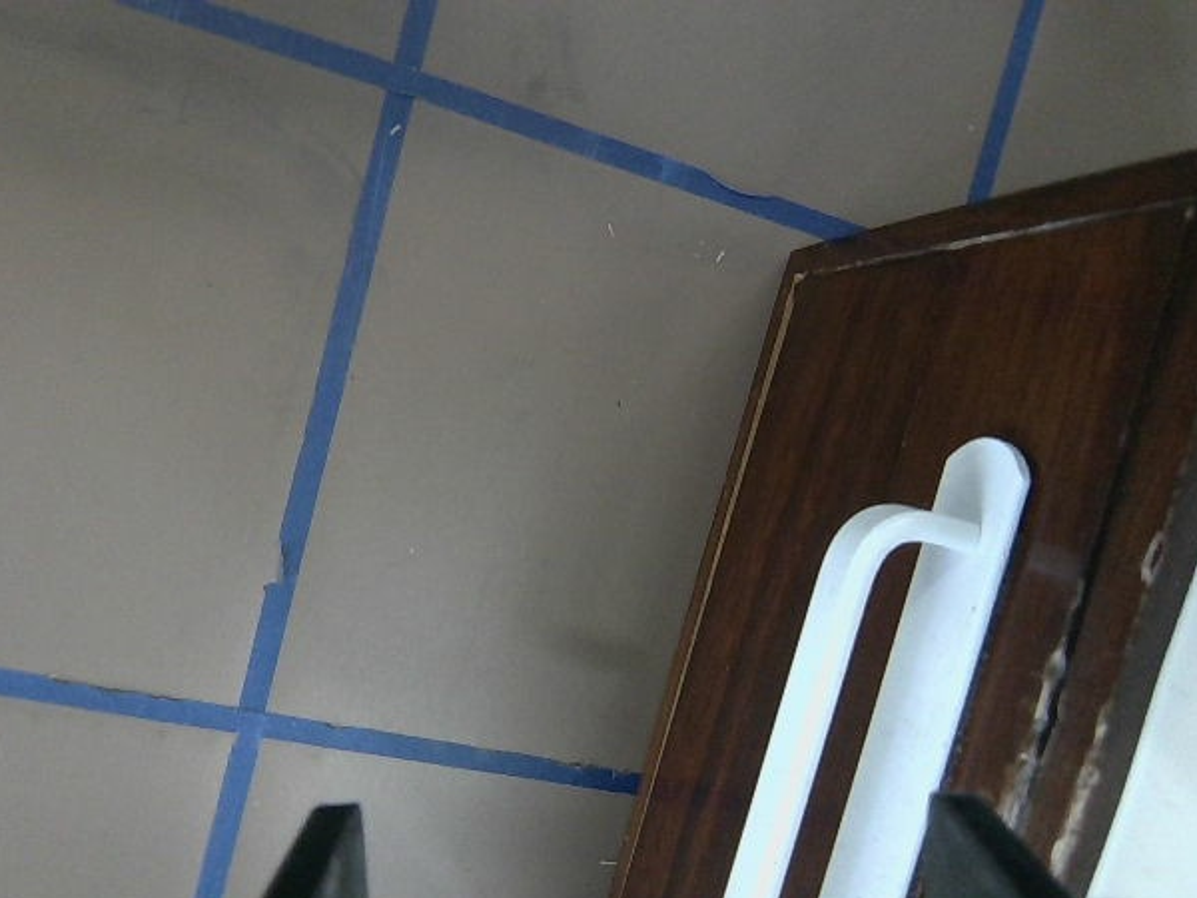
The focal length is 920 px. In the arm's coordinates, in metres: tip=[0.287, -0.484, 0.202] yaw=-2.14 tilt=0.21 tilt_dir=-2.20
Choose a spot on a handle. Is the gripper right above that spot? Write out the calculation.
Handle: pixel (968, 529)
Spot straight below the gripper: (492, 575)
Gap right in the image ≈ 0.093 m
Gap up in the image ≈ 0.040 m
Image right, in the arm's axes = (cos(yaw), sin(yaw)) = (cos(-2.14), sin(-2.14)) = (-0.539, -0.842)
Image up, in the arm's axes = (-sin(yaw), cos(yaw)) = (0.842, -0.539)
Move = gap right × image right + gap up × image up = 0.093 × (-0.539, -0.842) + 0.040 × (0.842, -0.539) = (-0.016, -0.100) m
Target = tip + move = (0.287, -0.484) + (-0.016, -0.100) = (0.271, -0.584) m
Distance to move = √((-0.016)² + (-0.100)²) = 0.101 m
Lined up (within 0.02 m)? 0.101 ≥ 0.02, so no
